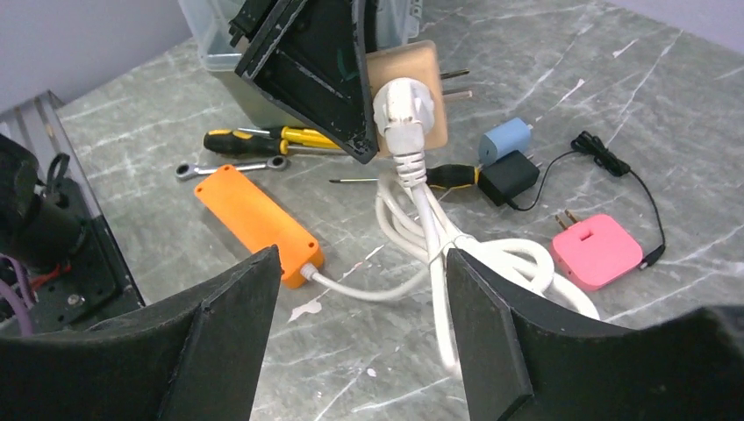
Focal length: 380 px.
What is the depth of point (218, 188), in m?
0.402
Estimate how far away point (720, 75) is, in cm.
44.2
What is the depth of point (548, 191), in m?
0.389
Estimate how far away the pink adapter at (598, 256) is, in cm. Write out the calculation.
Actual span ≈ 6.3 cm
Edge pixels: (576, 218), (613, 280)
Apparent span = √((613 − 576)² + (280 − 218)²) = 72 px
Distance from the camera = focal length × actual span / apparent span = 380 × 6.3 / 72 = 33.2 cm
